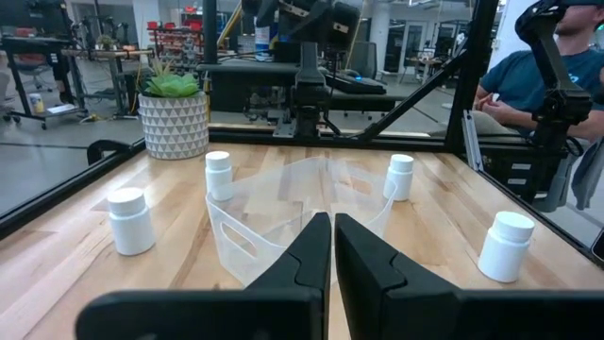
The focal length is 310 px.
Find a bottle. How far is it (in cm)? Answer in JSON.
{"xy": [511, 231], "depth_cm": 32.2}
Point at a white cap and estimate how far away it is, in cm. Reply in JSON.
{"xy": [126, 198], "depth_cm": 33.8}
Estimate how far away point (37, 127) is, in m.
3.28
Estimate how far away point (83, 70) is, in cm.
362.2
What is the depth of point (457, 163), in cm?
69.4
